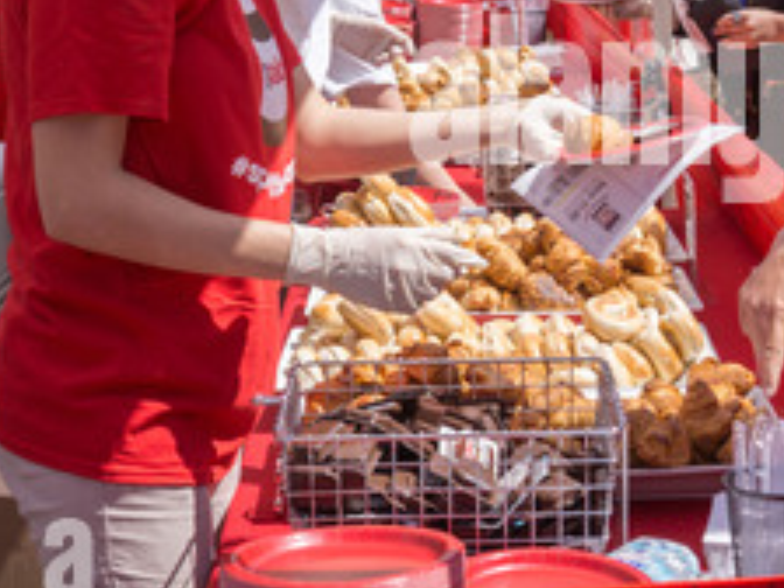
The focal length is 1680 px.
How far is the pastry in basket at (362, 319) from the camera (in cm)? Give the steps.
Edges: (340, 312), (394, 332)
Physical size ≈ 9.9 cm
Size in pixels = √((394 - 340)² + (332 - 312)²) = 58 px
Distance from the camera = focal length × physical size / size in pixels = 1680 × 9.9 / 58 = 286.8 cm
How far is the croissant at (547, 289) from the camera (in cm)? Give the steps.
Edges: (527, 271), (573, 310)
Physical size ≈ 11.3 cm
Size in pixels = √((573 - 527)² + (310 - 271)²) = 60 px
Distance from the camera = focal length × physical size / size in pixels = 1680 × 11.3 / 60 = 316.4 cm
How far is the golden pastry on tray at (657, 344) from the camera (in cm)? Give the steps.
Edges: (643, 321), (682, 372)
Physical size ≈ 10.9 cm
Size in pixels = √((682 - 643)² + (372 - 321)²) = 64 px
Distance from the camera = focal length × physical size / size in pixels = 1680 × 10.9 / 64 = 286.1 cm
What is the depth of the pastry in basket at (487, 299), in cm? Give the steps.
Edges: (465, 287), (512, 310)
Physical size ≈ 9.6 cm
Size in pixels = √((512 - 465)² + (310 - 287)²) = 52 px
Distance from the camera = focal length × physical size / size in pixels = 1680 × 9.6 / 52 = 310.2 cm
